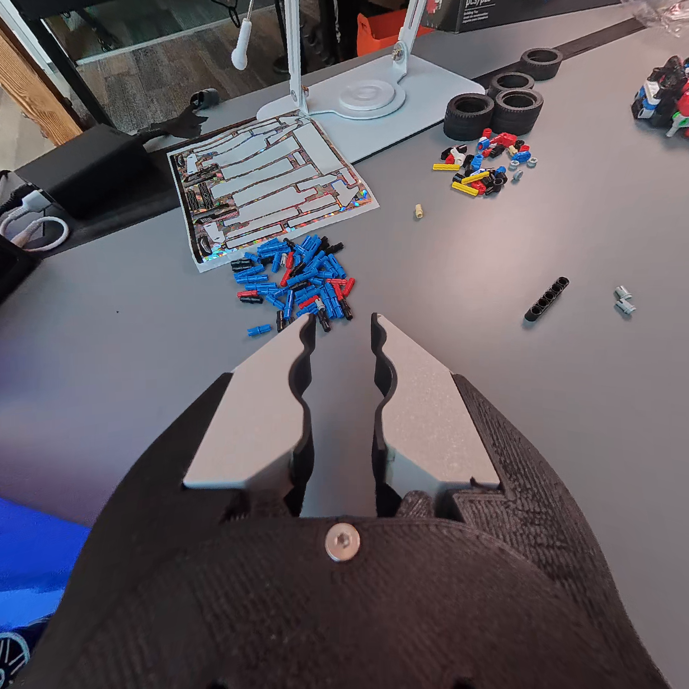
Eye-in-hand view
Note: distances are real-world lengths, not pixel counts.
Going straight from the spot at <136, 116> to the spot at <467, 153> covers 252.2 centimeters.
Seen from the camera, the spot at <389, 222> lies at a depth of 24.4 centimeters.
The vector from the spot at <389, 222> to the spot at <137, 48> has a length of 370.8 centimeters.
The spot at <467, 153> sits 27.7 centimeters from the camera.
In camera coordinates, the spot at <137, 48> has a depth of 243.9 centimeters.
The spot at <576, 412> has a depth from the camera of 16.1 centimeters.
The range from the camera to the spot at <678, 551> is 12.9 centimeters.
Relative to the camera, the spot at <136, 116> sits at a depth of 187.1 centimeters.
